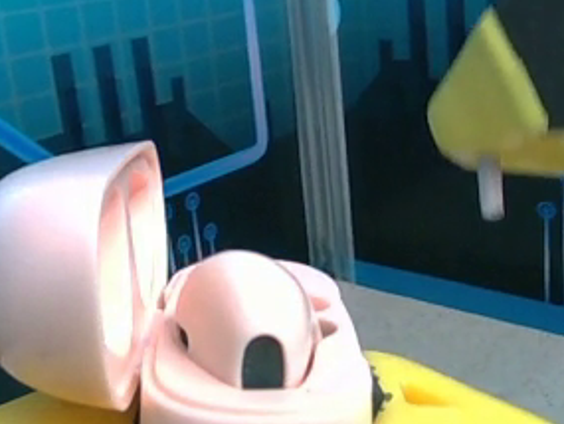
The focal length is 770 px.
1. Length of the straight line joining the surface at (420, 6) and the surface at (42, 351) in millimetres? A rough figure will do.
753 mm
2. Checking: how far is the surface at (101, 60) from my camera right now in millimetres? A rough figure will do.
664 mm
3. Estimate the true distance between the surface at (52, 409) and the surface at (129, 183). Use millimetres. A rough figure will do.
23 mm
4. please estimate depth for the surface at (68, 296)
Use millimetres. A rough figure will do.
64 mm
